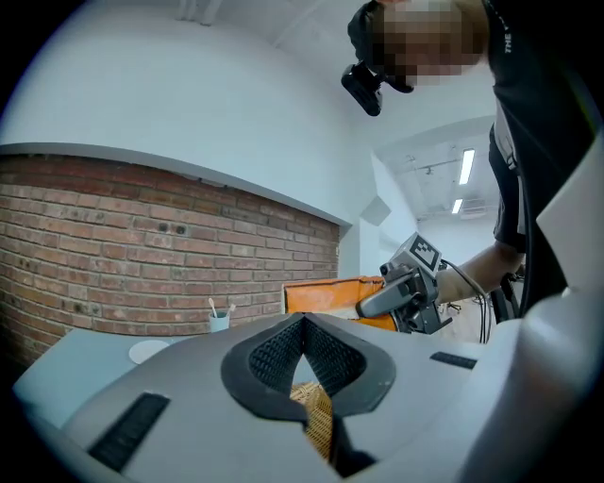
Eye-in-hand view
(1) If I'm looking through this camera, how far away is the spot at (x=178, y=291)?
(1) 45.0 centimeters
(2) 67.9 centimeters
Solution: (1) 45.0 centimeters
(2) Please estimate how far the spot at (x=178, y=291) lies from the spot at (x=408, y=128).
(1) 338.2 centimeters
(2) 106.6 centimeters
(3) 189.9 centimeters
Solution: (3) 189.9 centimeters
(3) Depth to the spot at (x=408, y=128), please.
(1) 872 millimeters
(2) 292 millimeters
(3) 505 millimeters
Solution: (1) 872 millimeters
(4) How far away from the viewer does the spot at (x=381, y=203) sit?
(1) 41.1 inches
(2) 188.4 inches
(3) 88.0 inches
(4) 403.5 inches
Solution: (1) 41.1 inches
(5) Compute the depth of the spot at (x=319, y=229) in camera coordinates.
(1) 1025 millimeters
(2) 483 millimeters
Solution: (1) 1025 millimeters
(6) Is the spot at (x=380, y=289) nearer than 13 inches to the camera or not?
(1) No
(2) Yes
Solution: (2) Yes
